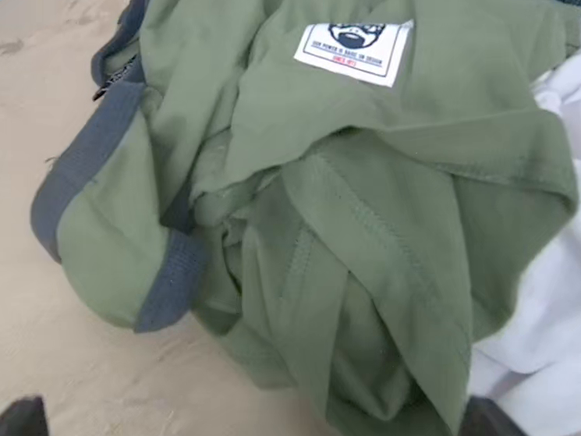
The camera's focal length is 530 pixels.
Query: Who is nearer to the camera, the point at [438, 163] or the point at [39, 17]?
Result: point at [438, 163]
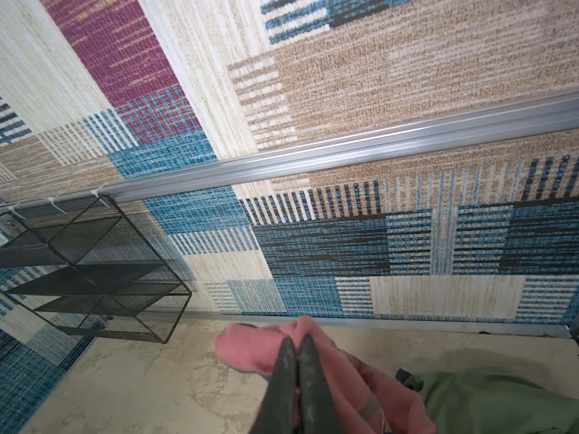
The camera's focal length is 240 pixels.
Query: Who is nearer to the camera, the point at [224, 320] or the point at [524, 58]?
Result: point at [524, 58]
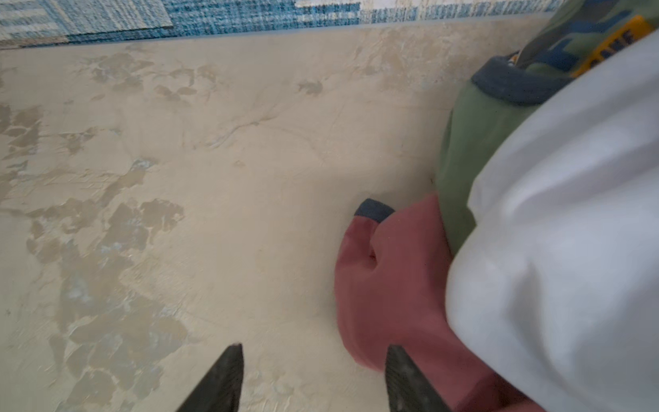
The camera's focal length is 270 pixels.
Query: Who is nearer to the camera, the point at [127, 225] or the point at [86, 18]?
Result: point at [127, 225]
